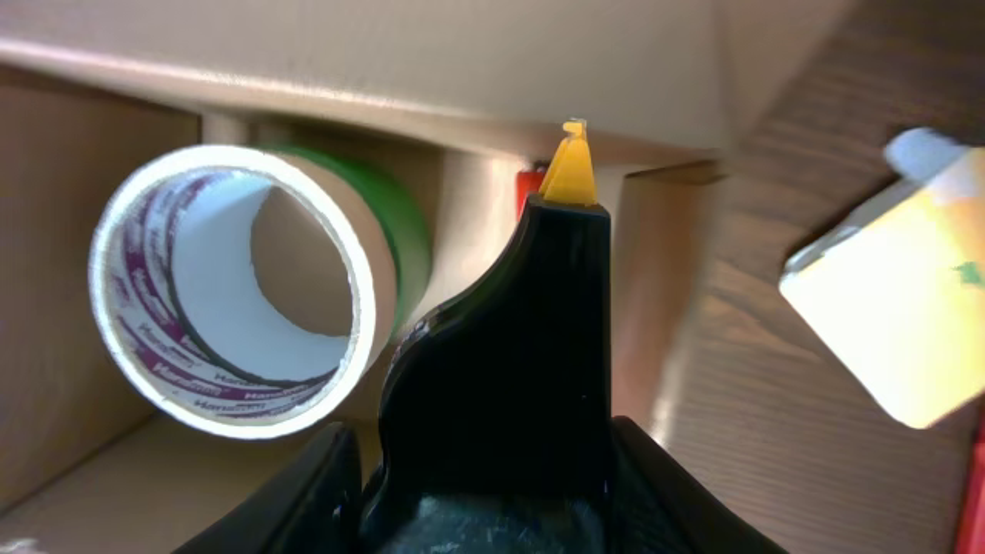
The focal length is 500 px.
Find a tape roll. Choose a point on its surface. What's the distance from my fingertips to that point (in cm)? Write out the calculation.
Where the fingertips would meet: pixel (486, 458), depth ≈ 9.5 cm
Tape roll: pixel (248, 376), depth ≈ 17.7 cm
Forward = object depth − fingertip depth = 17.7 − 9.5 = 8.2 cm
Right of the fingertips ≈ -8.5 cm
Down from the fingertips ≈ 0.1 cm
Total distance = √(forward² + right² + down²) = √(8.2² + (-8.5)² + 0.1²) = 11.8 cm
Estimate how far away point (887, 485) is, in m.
0.22
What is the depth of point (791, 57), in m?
0.19
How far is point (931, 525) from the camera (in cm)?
22.4
